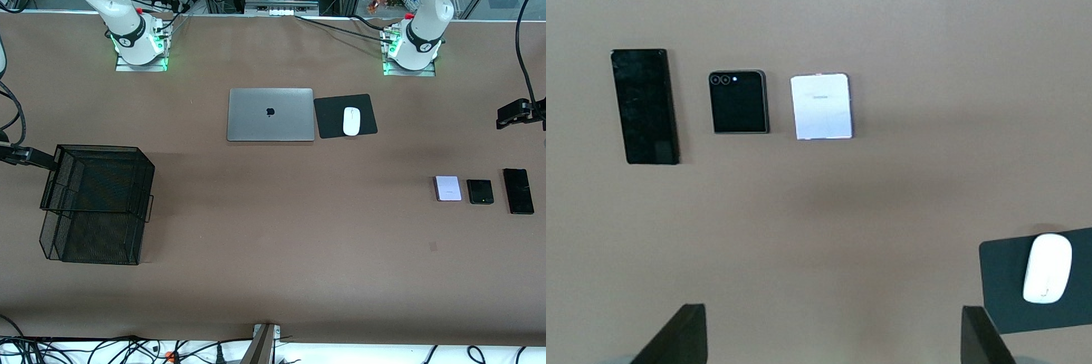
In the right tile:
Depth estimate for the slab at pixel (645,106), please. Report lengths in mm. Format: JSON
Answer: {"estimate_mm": 578}
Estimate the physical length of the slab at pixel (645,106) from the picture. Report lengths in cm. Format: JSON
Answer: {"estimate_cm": 15.7}
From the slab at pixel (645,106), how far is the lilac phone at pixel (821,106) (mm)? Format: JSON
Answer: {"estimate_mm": 237}
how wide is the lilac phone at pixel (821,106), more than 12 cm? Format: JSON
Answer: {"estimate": false}
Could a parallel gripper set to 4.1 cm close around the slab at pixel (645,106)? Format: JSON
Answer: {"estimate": false}
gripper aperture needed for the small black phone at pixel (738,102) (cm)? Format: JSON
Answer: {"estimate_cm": 7.6}
